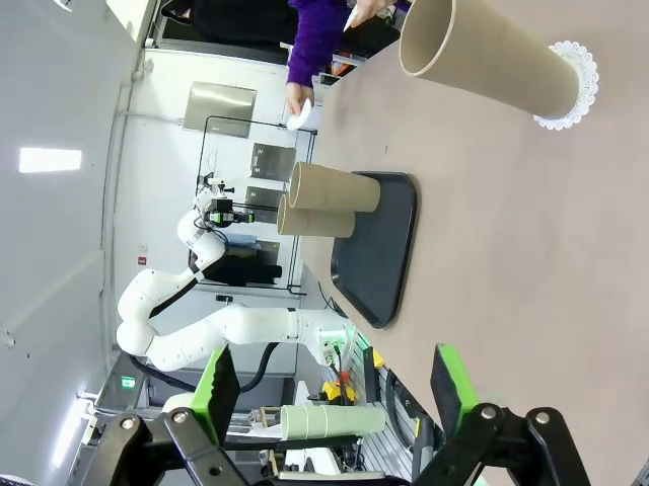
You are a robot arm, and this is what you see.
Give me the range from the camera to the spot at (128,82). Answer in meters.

3.55 meters

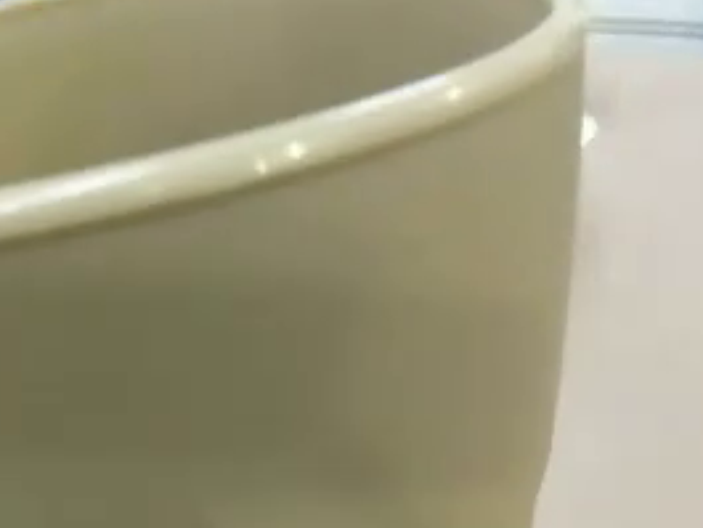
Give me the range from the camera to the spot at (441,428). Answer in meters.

0.07 meters

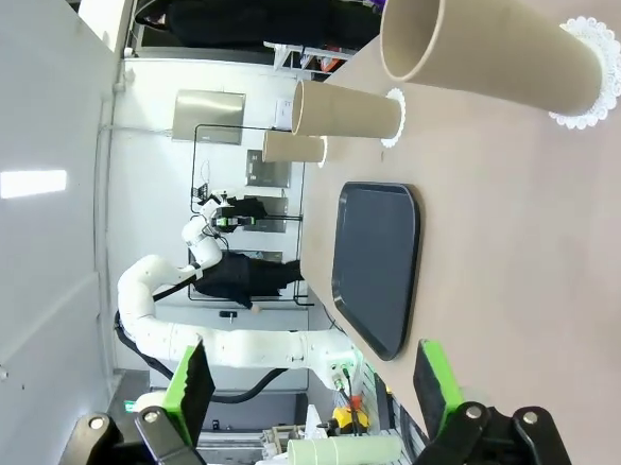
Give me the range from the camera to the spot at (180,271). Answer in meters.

1.23 meters

